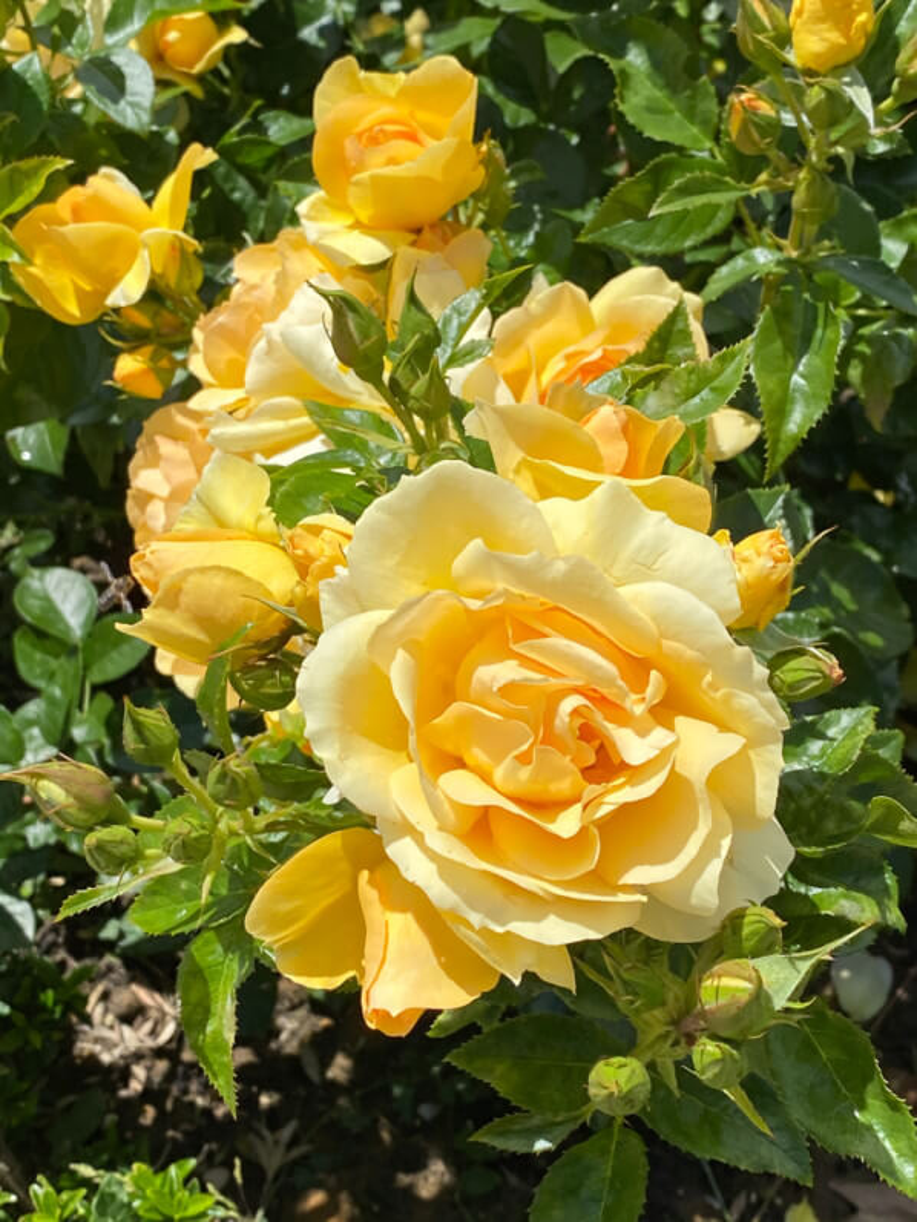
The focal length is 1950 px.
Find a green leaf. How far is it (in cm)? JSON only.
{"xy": [215, 1000], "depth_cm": 44.1}
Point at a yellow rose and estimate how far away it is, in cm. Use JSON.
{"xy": [546, 715], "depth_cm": 35.9}
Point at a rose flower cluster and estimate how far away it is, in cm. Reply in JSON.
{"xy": [453, 583], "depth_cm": 36.8}
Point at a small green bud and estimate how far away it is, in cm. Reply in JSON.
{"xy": [356, 333], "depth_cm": 40.6}
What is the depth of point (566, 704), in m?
0.356
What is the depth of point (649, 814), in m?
0.363
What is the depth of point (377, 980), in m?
0.371
